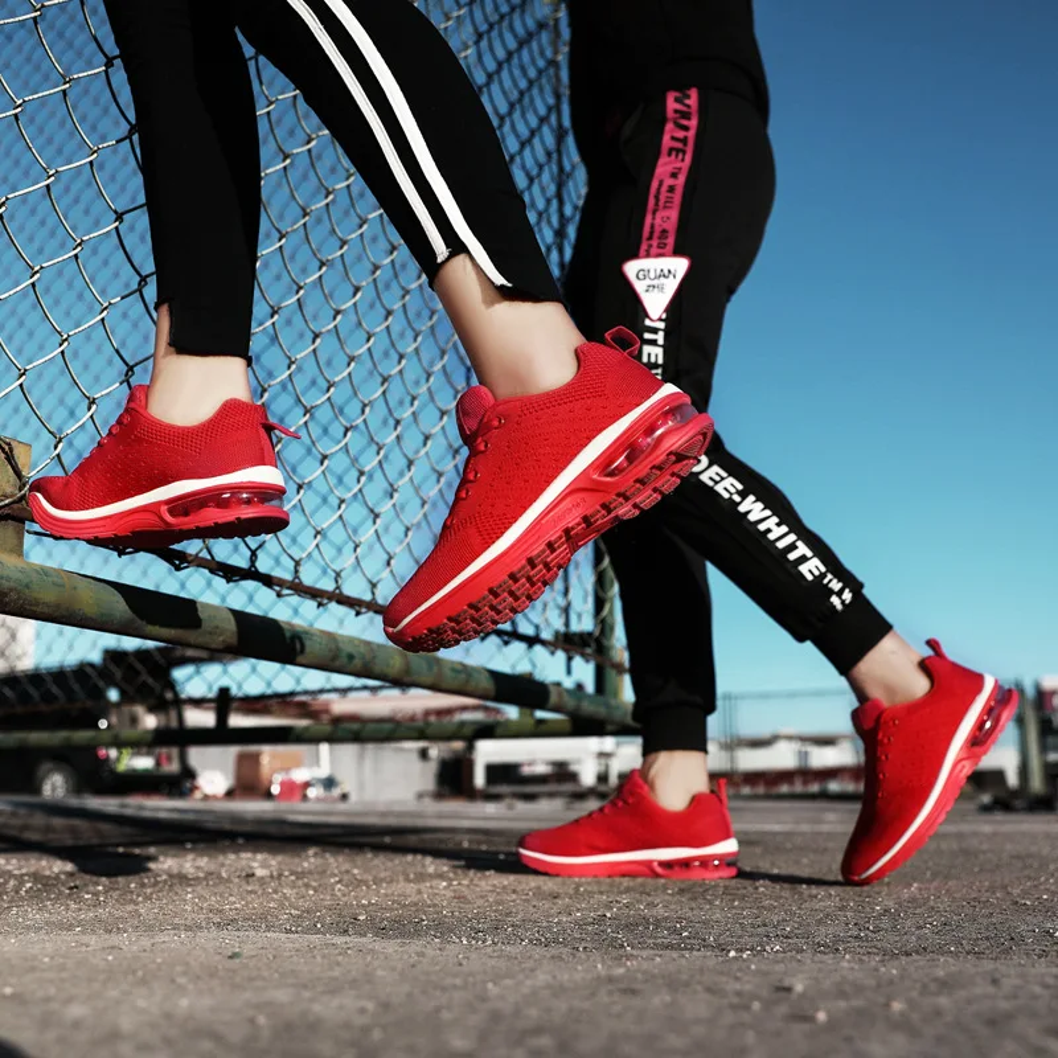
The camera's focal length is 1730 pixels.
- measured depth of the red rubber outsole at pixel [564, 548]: 45.5 in
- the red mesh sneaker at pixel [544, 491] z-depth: 44.8 in
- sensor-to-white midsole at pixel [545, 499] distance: 44.8 in
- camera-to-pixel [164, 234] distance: 48.1 in
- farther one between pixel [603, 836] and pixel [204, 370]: pixel [603, 836]
